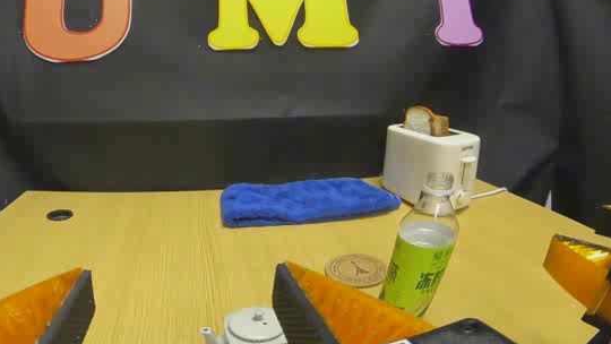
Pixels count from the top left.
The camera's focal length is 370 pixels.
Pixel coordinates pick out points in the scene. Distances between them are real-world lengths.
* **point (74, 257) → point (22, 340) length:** 0.447 meters.
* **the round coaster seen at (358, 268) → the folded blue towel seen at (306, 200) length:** 0.221 meters.
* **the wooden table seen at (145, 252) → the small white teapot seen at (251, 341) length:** 0.294 meters.
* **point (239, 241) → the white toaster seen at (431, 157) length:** 0.380 meters.
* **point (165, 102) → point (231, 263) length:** 0.407 meters.
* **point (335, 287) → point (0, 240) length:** 0.573 meters.
